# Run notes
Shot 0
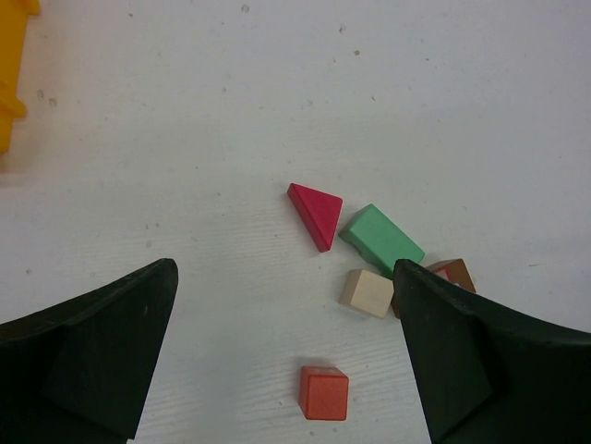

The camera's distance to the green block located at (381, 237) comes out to 28.0 cm.
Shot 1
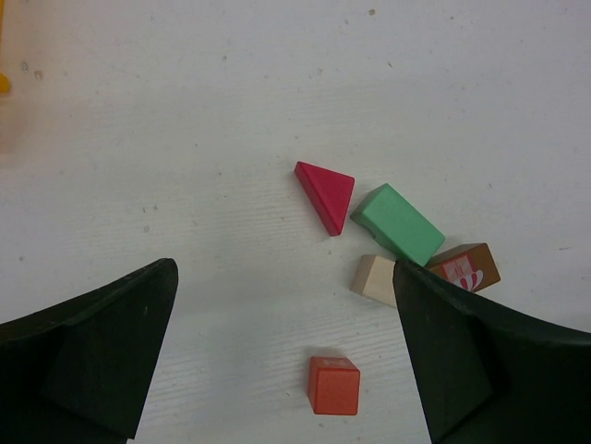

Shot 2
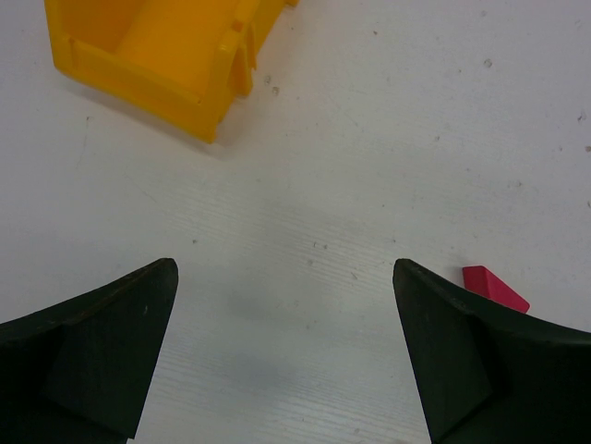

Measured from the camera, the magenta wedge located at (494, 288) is 24.3 cm away.
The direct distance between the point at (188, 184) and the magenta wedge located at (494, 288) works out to 22.9 cm.
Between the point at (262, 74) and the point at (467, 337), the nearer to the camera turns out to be the point at (467, 337).
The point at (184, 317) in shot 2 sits 25.2 cm from the camera.
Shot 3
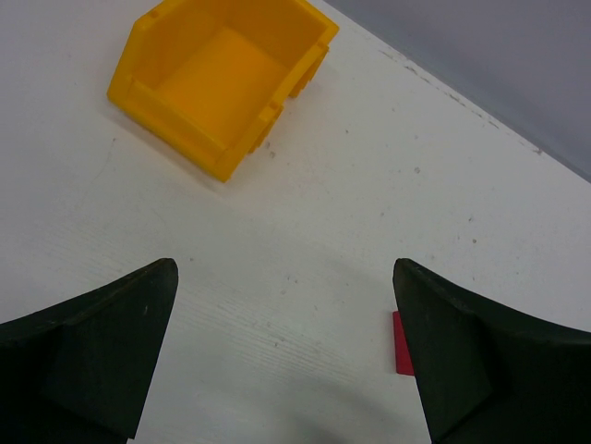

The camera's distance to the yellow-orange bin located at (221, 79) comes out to 36.8 cm.
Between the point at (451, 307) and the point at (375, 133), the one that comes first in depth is the point at (451, 307).
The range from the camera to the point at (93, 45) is 32.9 cm.
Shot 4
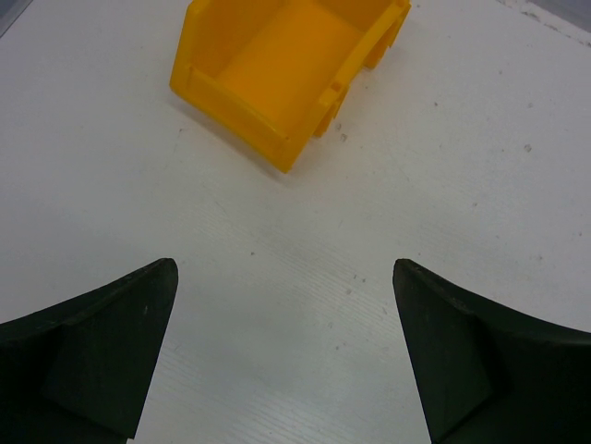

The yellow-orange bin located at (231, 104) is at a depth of 27.5 cm.
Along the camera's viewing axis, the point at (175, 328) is 27.8 cm out.
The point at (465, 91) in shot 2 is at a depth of 29.5 cm.
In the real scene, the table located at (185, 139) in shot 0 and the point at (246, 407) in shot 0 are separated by 21.7 cm, point to point.
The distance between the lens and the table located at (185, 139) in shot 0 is 29.5 cm.
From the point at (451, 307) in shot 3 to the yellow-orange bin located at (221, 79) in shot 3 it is 34.6 cm.
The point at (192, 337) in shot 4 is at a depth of 27.8 cm.
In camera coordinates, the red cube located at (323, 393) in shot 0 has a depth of 25.3 cm.
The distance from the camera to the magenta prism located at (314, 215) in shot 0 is 27.3 cm.
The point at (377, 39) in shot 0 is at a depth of 34.4 cm.
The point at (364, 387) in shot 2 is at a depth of 25.5 cm.
